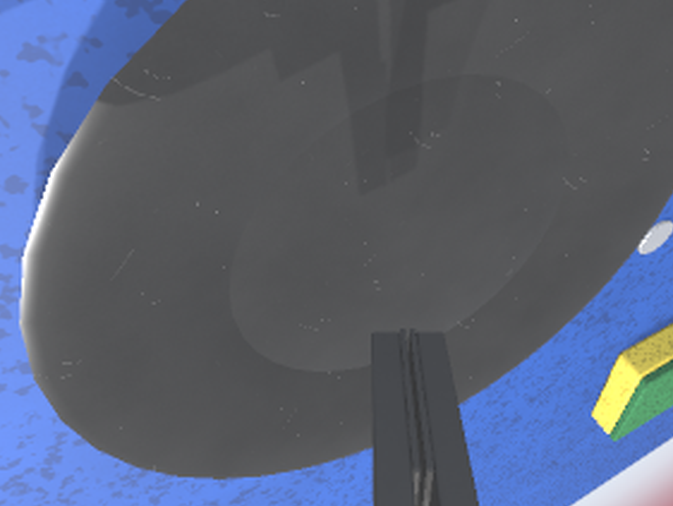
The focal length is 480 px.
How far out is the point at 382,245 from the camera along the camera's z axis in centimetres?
15.2

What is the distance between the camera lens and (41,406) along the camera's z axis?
5.77 inches

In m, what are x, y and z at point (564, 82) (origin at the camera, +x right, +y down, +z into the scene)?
(0.065, -0.049, 0.131)

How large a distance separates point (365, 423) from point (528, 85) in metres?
0.15

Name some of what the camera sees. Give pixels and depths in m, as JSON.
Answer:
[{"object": "plate", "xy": [370, 164], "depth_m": 0.126}, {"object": "coin", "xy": [655, 236], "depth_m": 0.236}, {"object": "sponge", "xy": [652, 370], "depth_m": 0.336}]

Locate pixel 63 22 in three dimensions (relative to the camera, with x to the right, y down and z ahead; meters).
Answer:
(-0.048, -0.040, 0.082)

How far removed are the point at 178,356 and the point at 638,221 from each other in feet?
0.58

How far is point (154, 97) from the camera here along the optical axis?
0.267 ft

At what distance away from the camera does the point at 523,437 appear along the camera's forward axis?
1.266 ft

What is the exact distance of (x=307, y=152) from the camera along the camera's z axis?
116 mm

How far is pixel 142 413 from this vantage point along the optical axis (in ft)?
0.47

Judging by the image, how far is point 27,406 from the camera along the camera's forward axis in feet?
0.47

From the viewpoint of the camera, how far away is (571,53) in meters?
0.12
